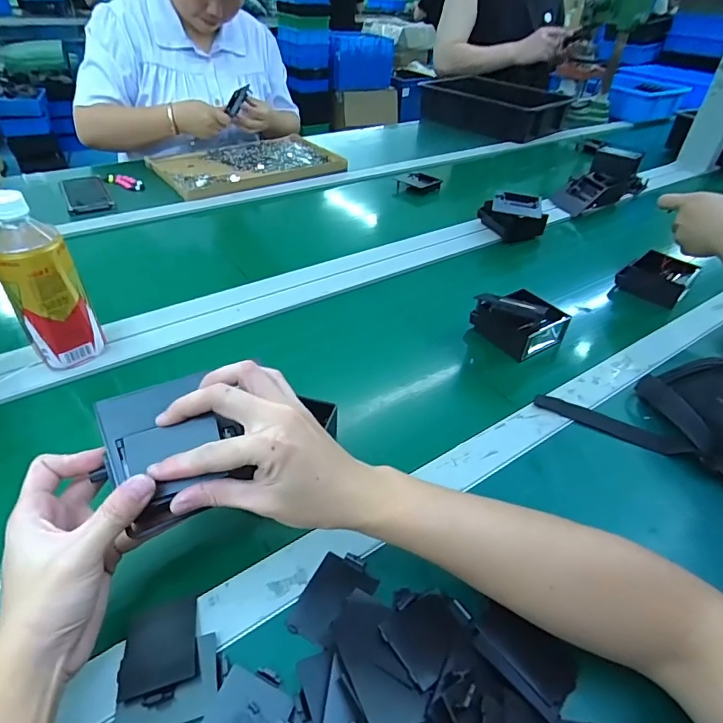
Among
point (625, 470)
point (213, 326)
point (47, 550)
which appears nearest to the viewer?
point (47, 550)

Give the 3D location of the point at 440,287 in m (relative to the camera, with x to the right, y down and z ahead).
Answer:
(0.129, -0.120, 0.746)

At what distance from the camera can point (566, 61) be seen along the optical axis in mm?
1573

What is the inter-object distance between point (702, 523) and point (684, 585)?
159 millimetres

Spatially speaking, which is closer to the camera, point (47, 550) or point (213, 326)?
point (47, 550)

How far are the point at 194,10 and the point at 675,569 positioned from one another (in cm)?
129.7

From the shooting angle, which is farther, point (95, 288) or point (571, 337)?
point (95, 288)

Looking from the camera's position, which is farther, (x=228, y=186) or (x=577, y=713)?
(x=228, y=186)

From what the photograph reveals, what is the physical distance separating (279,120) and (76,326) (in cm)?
92.2

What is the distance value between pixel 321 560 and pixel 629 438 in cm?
33.1

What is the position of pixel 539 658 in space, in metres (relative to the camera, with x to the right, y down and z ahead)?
(0.120, 0.200, 0.310)

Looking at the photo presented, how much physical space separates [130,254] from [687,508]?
4.269 ft

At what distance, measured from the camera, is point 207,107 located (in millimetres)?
1032

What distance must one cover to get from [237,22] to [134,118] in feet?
1.19

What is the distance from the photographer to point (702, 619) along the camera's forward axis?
263 millimetres

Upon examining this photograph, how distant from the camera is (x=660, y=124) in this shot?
1.45 meters

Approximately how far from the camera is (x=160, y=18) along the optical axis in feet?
3.41

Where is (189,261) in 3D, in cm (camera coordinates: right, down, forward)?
(-48.9, -28.5, 131.3)

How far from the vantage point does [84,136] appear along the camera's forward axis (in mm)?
1059

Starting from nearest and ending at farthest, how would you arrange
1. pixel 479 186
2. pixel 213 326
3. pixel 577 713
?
pixel 577 713 → pixel 213 326 → pixel 479 186

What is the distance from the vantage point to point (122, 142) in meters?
1.08

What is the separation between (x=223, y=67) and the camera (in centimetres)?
113.4

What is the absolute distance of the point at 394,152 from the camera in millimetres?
1532
